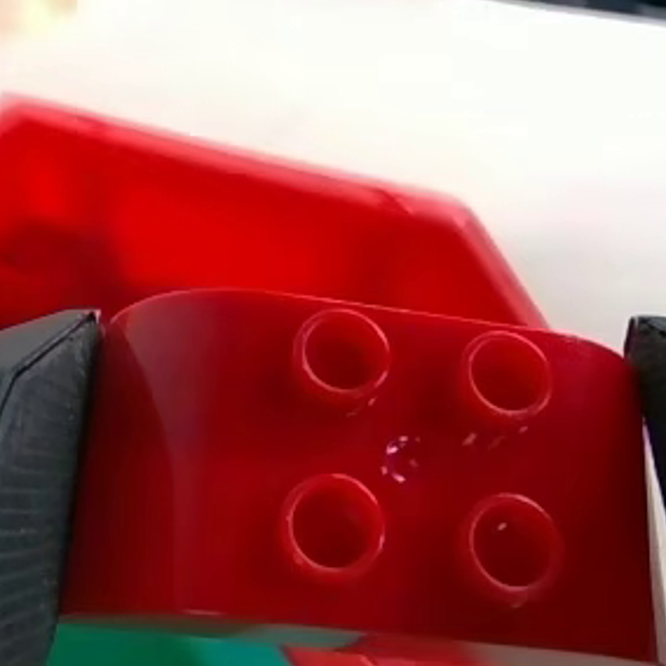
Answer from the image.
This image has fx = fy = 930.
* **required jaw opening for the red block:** 3.1 centimetres
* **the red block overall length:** 5.5 centimetres
